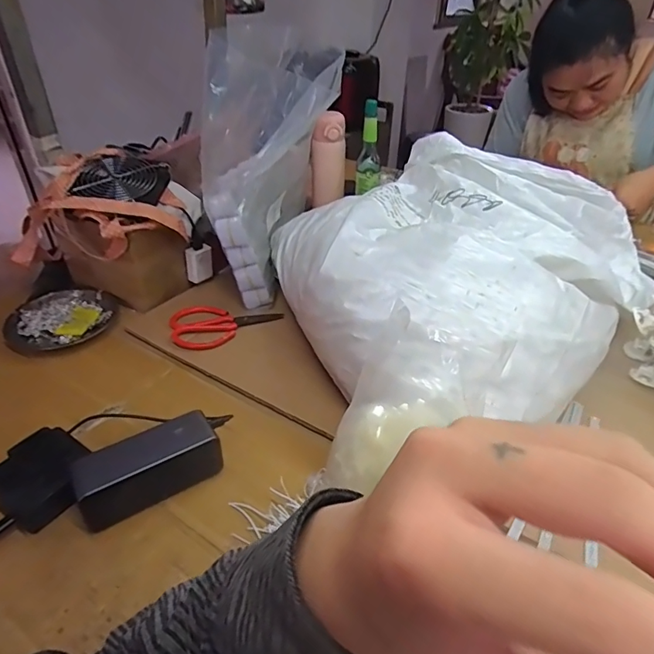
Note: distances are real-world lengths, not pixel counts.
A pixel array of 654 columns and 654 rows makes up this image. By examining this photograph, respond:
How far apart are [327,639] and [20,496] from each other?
1.273ft

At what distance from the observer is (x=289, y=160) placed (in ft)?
2.49

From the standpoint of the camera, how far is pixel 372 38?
225.0 centimetres

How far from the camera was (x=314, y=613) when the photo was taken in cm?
16.1

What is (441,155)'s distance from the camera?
0.72 metres

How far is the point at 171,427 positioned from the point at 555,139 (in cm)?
114.1

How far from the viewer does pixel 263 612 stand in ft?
0.57

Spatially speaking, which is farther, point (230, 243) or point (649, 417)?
point (230, 243)

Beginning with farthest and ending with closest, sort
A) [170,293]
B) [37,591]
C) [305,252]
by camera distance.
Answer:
[170,293] → [305,252] → [37,591]

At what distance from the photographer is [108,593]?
0.38 m

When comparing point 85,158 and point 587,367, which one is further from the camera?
point 85,158

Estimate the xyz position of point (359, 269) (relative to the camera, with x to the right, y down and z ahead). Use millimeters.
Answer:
(37, -64, 519)

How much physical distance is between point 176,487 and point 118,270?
1.203 feet

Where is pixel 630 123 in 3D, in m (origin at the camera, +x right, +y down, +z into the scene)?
(0.693, -0.464, 1.051)

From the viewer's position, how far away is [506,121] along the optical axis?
1.23 metres

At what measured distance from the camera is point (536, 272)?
1.659 feet

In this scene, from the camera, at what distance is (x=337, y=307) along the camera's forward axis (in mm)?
513

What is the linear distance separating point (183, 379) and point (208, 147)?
0.34 meters

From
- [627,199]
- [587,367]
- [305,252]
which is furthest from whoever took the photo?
[627,199]

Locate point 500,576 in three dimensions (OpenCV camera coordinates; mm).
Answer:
(38, 55, 101)

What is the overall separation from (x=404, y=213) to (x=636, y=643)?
63.3cm

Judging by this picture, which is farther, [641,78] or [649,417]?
[641,78]

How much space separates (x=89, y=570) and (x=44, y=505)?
0.08m
